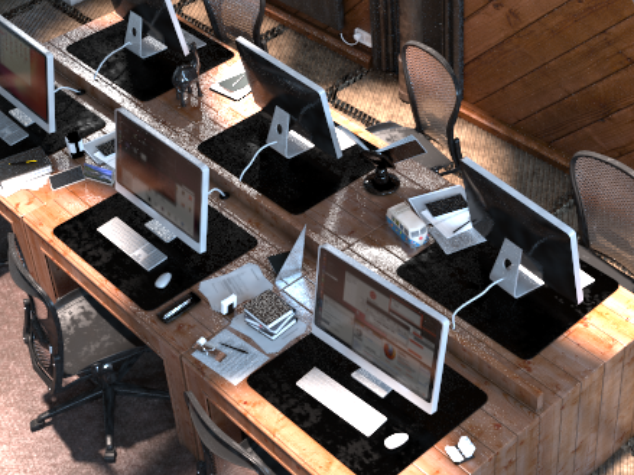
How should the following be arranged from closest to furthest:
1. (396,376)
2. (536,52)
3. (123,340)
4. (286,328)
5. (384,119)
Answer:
1. (396,376)
2. (286,328)
3. (123,340)
4. (536,52)
5. (384,119)

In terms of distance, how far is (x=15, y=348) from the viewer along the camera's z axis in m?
6.99

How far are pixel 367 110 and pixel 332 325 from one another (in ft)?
10.0

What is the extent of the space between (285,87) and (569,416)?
223 centimetres

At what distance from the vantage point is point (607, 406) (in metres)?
5.87

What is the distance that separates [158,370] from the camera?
680cm

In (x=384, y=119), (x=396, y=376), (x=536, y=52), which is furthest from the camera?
(x=384, y=119)

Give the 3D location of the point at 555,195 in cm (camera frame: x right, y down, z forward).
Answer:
(144, -25, 766)

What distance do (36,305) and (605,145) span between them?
11.3 feet

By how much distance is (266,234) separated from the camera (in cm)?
643

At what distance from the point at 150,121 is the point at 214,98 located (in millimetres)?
460

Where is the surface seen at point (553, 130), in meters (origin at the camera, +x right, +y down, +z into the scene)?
(1.46, -0.66, 7.79)

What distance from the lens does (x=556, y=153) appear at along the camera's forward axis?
7818 mm

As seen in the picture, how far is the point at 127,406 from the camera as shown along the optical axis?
6629 mm

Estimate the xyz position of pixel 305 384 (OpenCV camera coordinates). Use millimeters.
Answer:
(-47, 634, 5636)

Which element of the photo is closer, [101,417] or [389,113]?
[101,417]

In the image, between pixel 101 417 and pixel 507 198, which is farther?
pixel 101 417

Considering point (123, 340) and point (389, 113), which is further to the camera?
point (389, 113)

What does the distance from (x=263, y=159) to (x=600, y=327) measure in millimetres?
2080

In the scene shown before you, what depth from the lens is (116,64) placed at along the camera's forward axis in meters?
7.68

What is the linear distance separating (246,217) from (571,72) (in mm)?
2223

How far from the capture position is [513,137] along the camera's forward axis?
802cm

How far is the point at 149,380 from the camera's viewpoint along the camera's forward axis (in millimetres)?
6750
